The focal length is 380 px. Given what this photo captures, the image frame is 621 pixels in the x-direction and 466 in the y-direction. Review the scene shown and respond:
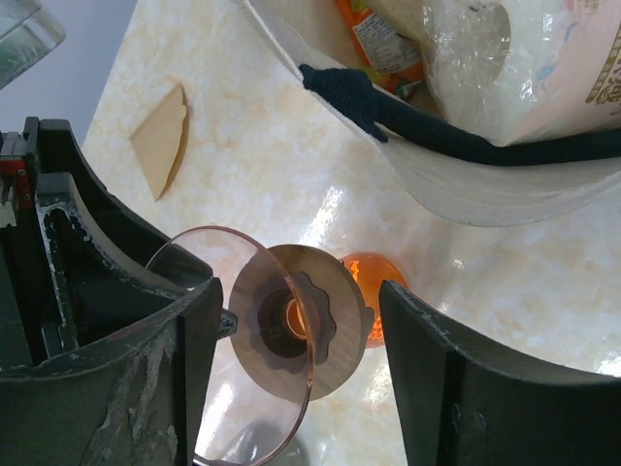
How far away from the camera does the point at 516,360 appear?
0.075m

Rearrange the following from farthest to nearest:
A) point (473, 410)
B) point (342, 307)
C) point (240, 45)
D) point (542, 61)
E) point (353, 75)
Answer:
1. point (240, 45)
2. point (342, 307)
3. point (542, 61)
4. point (353, 75)
5. point (473, 410)

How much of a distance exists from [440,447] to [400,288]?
0.181ft

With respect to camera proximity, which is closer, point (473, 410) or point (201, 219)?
point (473, 410)

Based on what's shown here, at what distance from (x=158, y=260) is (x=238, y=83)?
0.312m

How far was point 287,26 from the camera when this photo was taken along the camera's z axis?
0.149m

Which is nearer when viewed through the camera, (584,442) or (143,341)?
(584,442)

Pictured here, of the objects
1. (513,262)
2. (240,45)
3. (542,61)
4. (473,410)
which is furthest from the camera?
(240,45)

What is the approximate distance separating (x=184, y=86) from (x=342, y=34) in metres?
0.291

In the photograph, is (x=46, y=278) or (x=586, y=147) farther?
(x=586, y=147)

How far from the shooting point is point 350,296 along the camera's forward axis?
224 mm

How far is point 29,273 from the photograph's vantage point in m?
0.147

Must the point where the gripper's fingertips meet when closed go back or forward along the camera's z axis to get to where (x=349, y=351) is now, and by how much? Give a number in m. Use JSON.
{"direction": "forward", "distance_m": 0.072}

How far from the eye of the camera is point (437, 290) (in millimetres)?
336

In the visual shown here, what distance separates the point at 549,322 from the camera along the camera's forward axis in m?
0.294

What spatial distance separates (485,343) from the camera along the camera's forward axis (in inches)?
3.45

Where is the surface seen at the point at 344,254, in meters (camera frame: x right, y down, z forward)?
(0.034, 0.018, 0.379)

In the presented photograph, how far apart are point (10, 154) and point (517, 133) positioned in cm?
22.4

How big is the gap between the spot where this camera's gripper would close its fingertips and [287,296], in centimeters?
10.6

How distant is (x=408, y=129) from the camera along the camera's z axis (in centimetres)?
17.7

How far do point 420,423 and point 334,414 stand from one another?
306 millimetres

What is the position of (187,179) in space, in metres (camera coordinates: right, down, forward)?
(-0.157, -0.073, 0.487)

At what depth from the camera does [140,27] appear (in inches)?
21.58

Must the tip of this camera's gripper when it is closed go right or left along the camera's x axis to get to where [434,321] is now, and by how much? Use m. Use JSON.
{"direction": "right", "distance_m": 0.036}

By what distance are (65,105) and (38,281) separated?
0.589 metres

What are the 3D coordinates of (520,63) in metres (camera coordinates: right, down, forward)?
(0.098, -0.080, 0.175)

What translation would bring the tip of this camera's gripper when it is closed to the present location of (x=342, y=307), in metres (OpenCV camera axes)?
(0.022, 0.022, 0.077)
